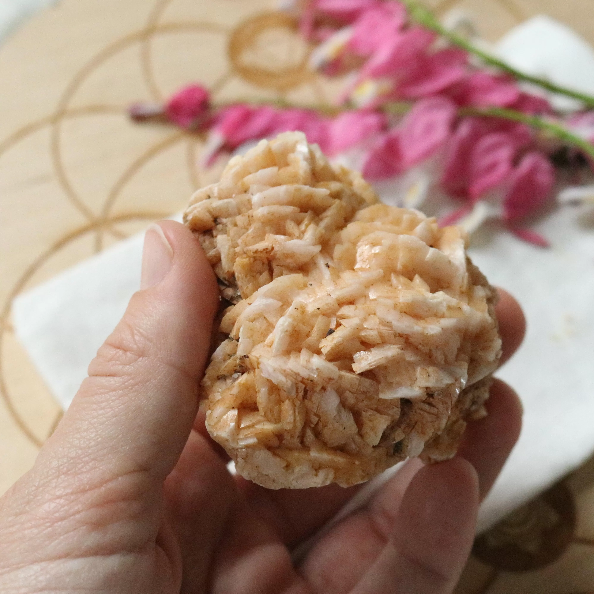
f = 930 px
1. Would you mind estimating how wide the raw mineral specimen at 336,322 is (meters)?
0.07
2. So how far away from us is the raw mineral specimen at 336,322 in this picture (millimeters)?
223
